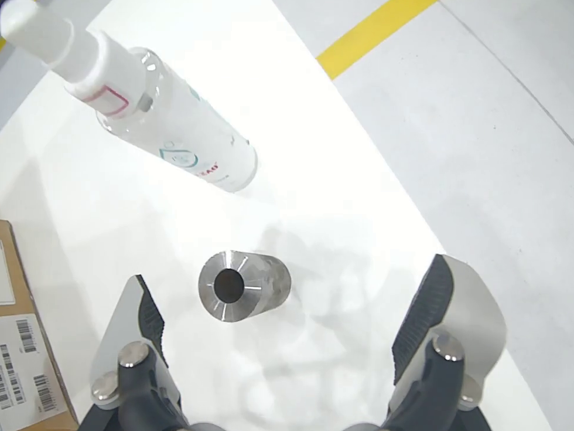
How broad is the metal cylinder? Measure in inches. Use a full sentence.
Answer: The width across the metal cylinder works out to 1.3 inches.
Report the depth value at the metal cylinder. Measure in inches. Use a full sentence.
Answer: From the lens, the metal cylinder is about 5.7 inches away.
How much distance lies between the metal cylinder seen at column 242, row 287 and the white bottle seen at column 166, row 124, point to point? Measure in inches. Use a full sentence.
Answer: The Euclidean distance from the metal cylinder to the white bottle measures 3.3 inches.
